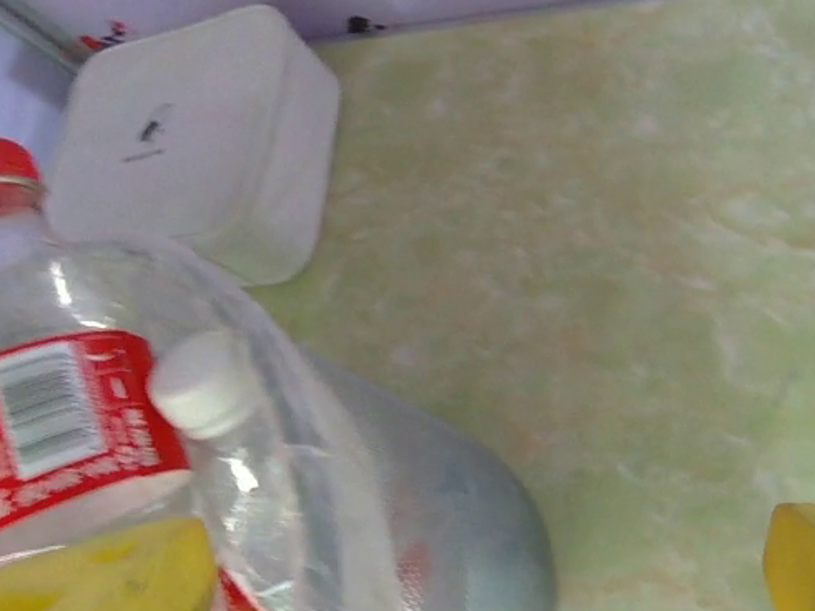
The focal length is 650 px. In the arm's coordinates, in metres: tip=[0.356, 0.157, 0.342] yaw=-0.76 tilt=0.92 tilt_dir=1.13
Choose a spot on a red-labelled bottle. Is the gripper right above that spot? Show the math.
Red-labelled bottle: at (55, 388)
Spot straight below the gripper: (709, 566)
Offset right in the image ≈ -0.133 m
Offset up in the image ≈ 0.044 m
Image right, in the arm's axes = (cos(yaw), sin(yaw)) = (cos(-0.76), sin(-0.76)) = (0.725, -0.689)
Image up, in the arm's axes = (-sin(yaw), cos(yaw)) = (0.689, 0.725)
Move = offset right * image right + offset up * image up = -0.133 * (0.725, -0.689) + 0.044 * (0.689, 0.725) = (-0.066, 0.124) m
Target = tip + move = (0.356, 0.157) + (-0.066, 0.124) = (0.290, 0.281) m
Length of the move = sqrt((-0.066)^2 + 0.124^2) = 0.140 m
Lined up (within 0.02 m)? 0.140 >= 0.02, so no
